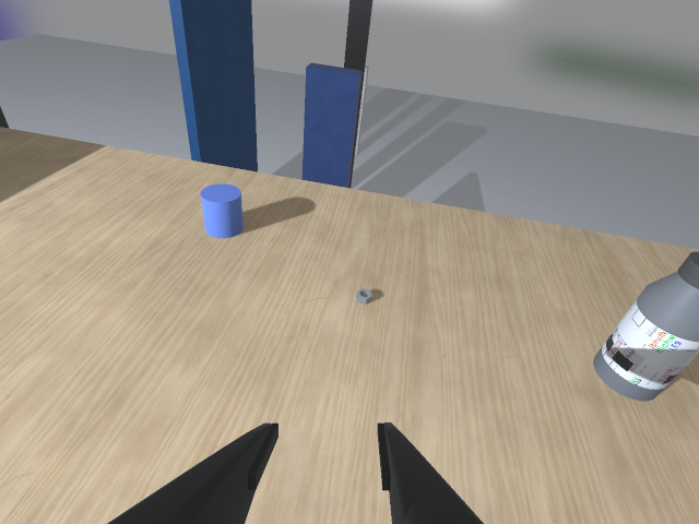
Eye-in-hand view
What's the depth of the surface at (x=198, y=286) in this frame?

35 cm

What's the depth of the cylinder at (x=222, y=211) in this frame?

39 cm

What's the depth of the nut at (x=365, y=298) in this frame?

35 cm

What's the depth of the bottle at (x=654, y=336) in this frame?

27 cm

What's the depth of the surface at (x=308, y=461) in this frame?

24 cm

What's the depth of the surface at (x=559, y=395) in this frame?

30 cm

